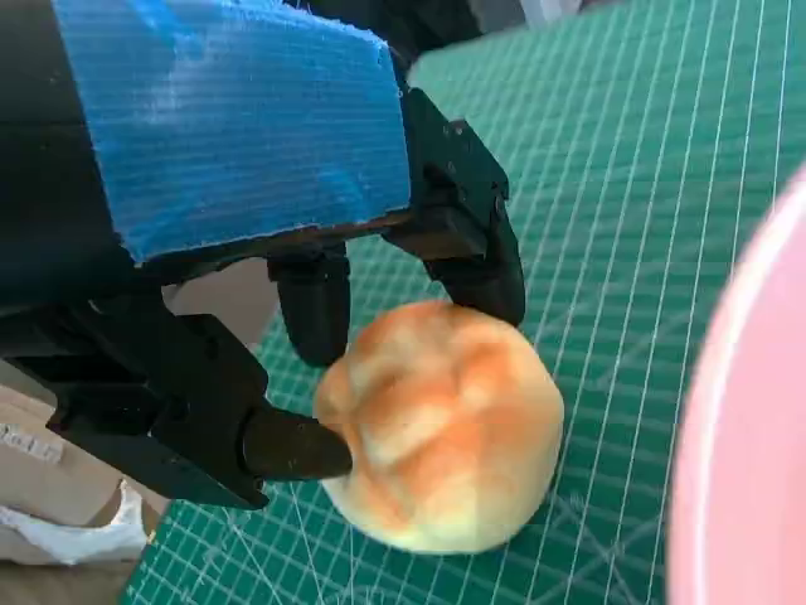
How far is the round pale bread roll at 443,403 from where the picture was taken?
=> 12.2 cm.
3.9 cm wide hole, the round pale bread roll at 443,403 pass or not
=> No.
